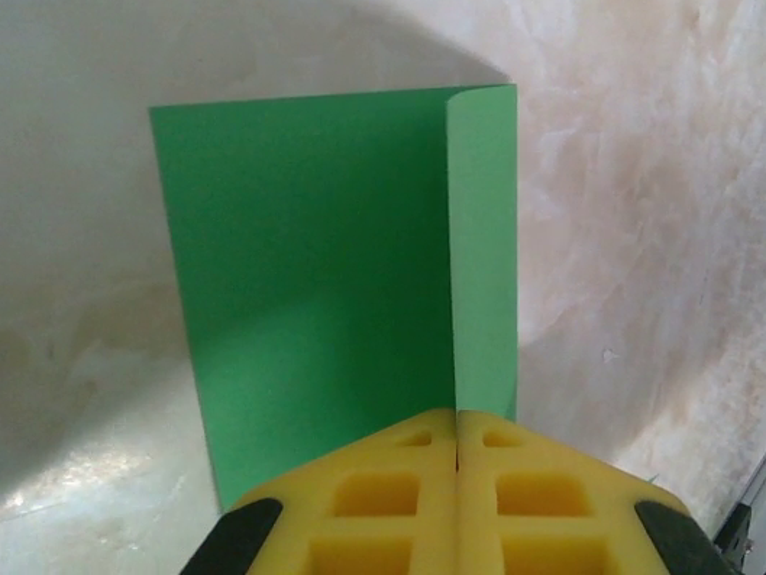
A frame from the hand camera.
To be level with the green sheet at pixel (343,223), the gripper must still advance 1.6in.
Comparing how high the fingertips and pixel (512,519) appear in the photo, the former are higher.
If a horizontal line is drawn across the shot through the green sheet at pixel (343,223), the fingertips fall below it.
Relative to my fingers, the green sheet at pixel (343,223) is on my left.
